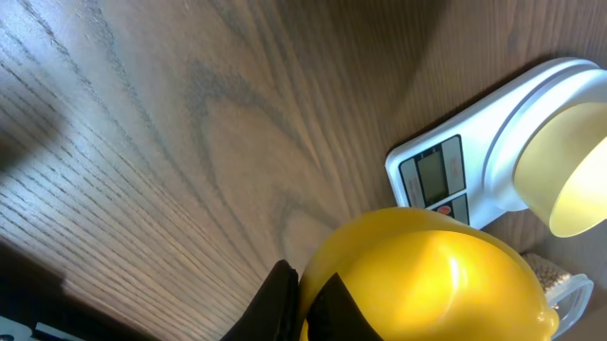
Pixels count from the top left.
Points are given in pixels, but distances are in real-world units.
Operator: What's the straight distance from point x=433, y=59 over to point x=8, y=259?
Robot: Roughly 30.7 cm.
Operator: Tell me the distance from the viewpoint to point x=8, y=259.
Robot: Roughly 18.5 cm.
Operator: How far is point x=491, y=30 located from point x=355, y=319?
Robot: Roughly 25.0 cm.
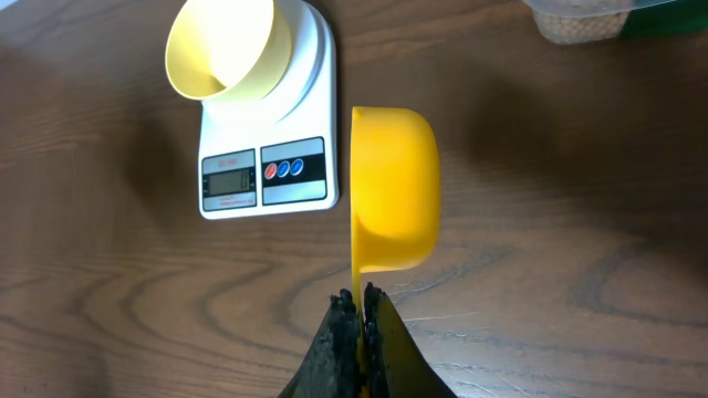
Operator: What's the straight distance from point x=639, y=212 over to point x=576, y=167?
Robot: Roughly 4.6 cm.
Operator: Tell me the distance from the viewpoint to point x=391, y=291.
Robot: Roughly 28.0 cm.
Operator: How far is point x=583, y=317 located from point x=391, y=291?
Robot: Roughly 12.8 cm.
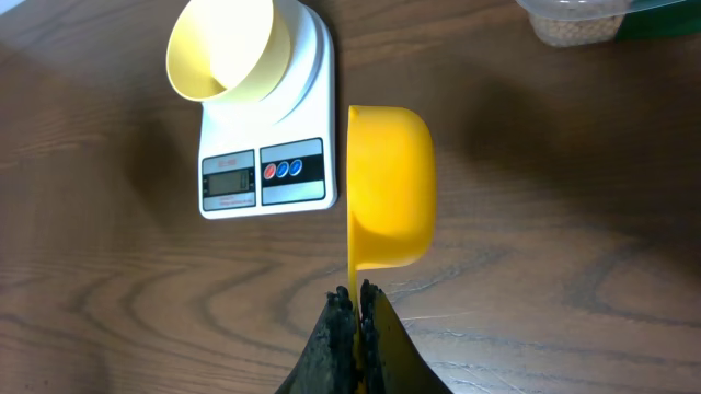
Operator: What's the straight distance from point x=125, y=87 over to point x=625, y=306?
Robot: Roughly 58.9 cm.
Operator: Tell me the distance from the viewpoint to point x=102, y=152.
Robot: Roughly 47.5 cm.
Operator: How far is point x=231, y=360 located from point x=102, y=152?
Robot: Roughly 34.1 cm.
